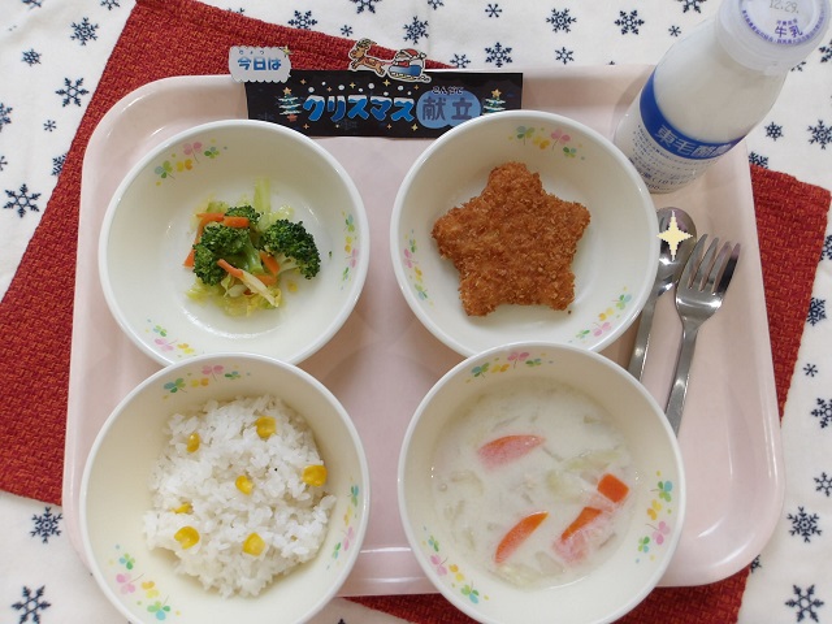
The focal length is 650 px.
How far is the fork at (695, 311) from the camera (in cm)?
36.3
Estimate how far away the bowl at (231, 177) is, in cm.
36.2
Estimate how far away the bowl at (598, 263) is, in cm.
36.2
